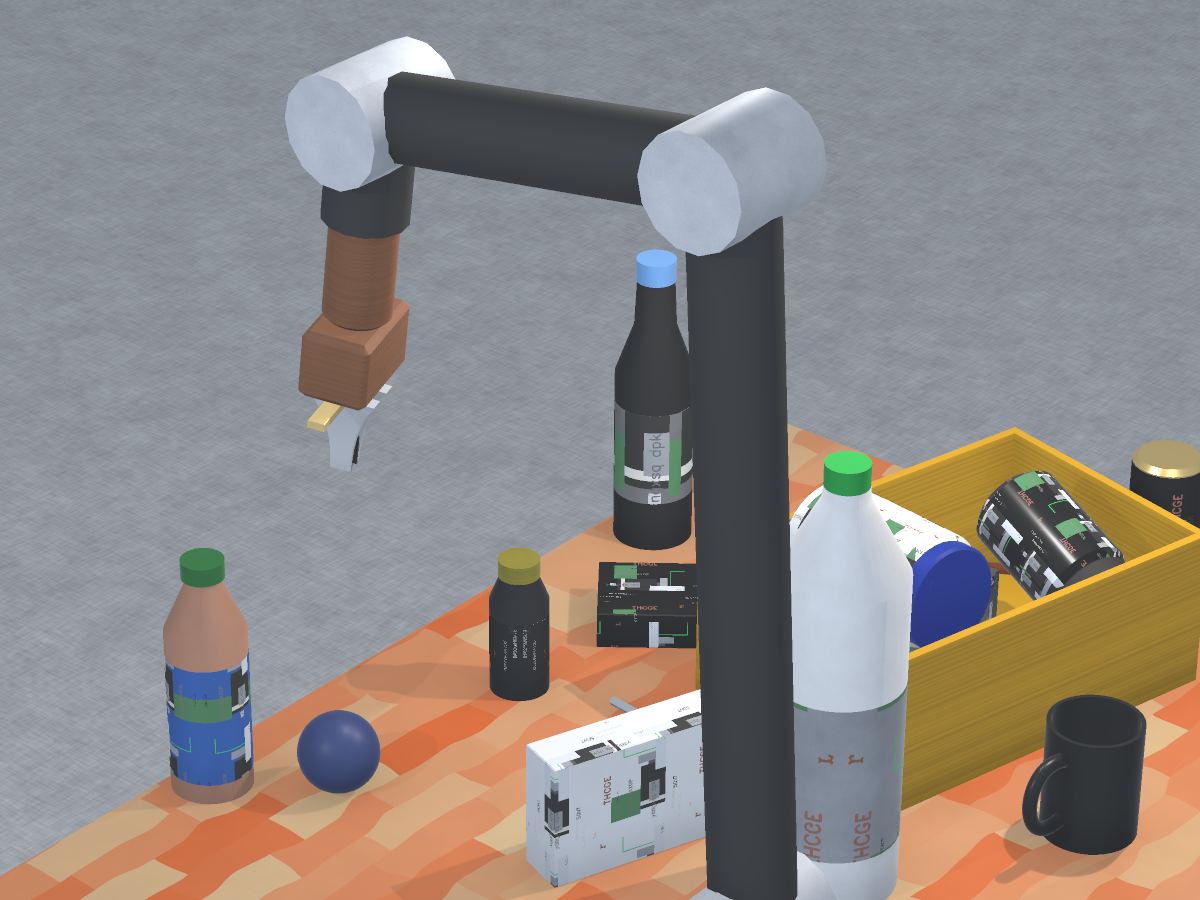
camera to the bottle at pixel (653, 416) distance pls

2.86 m.

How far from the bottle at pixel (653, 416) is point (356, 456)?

0.49 m.

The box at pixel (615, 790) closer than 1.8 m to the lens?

Nope.

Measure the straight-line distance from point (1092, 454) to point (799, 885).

2.22 m.

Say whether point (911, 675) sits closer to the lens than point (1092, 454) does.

Yep.

